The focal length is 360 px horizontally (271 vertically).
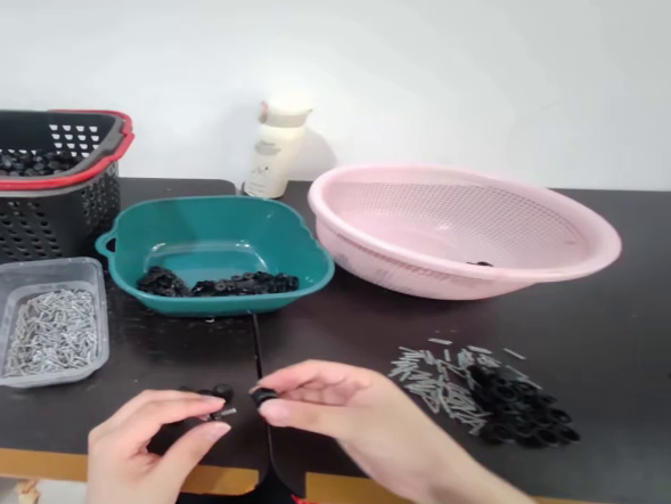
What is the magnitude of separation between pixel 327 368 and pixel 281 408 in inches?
1.96

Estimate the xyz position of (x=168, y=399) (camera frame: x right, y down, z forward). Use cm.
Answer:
(-9.3, 12.0, 19.9)

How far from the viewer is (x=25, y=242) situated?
0.957ft

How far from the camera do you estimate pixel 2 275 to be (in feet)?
0.860

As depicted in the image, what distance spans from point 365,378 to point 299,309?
24.7cm

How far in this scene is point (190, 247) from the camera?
43.4cm

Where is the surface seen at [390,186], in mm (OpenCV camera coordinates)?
(62, -112, 563)

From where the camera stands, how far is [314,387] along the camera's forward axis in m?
0.273

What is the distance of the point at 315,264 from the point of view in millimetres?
398

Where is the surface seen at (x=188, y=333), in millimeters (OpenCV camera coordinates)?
(-136, 108, 342)

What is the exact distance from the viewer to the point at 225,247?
0.450m

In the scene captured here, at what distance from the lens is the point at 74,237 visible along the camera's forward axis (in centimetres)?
32.0

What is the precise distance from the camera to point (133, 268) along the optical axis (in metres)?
0.365

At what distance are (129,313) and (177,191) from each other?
35.7 centimetres

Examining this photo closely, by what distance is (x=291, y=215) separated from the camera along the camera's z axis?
432mm

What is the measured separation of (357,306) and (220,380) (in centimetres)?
24.0

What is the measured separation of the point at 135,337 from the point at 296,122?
427mm
